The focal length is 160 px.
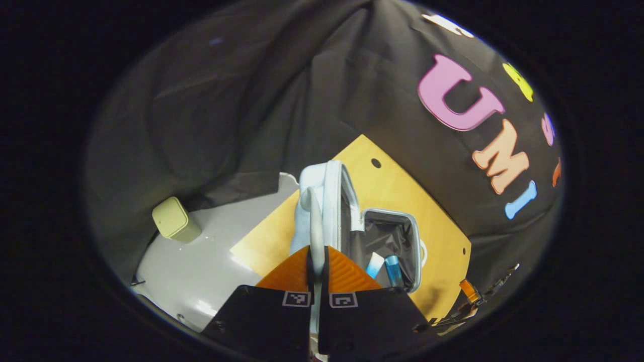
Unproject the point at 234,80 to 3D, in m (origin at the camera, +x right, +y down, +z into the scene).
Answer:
(-0.249, -0.332, 0.312)

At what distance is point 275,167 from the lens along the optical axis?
3.124 ft

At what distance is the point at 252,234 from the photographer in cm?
31.0

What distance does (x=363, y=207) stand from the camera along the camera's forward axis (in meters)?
0.499

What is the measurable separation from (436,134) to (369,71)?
391 mm

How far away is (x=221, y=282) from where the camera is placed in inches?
25.32

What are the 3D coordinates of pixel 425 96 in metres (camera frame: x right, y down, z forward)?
(0.381, -0.364, 0.419)

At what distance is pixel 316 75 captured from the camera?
52.5 centimetres

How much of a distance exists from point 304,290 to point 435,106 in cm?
68.1

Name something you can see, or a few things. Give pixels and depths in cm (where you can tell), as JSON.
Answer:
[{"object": "blue bottle", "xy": [394, 269], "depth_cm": 37.2}, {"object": "grey floor", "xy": [201, 271], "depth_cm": 62.0}, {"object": "pale green bin", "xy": [173, 220]}, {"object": "white-and-blue tube", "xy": [374, 265], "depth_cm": 37.5}]

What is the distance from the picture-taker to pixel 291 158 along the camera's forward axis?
1005 mm

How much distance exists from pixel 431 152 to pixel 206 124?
852 millimetres

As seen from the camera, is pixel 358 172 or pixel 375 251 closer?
pixel 375 251

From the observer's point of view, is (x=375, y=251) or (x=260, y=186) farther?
(x=260, y=186)

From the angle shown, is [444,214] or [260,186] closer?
[444,214]

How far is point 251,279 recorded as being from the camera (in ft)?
2.404

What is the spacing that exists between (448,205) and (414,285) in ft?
1.798

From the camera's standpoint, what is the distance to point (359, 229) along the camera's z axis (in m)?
0.356
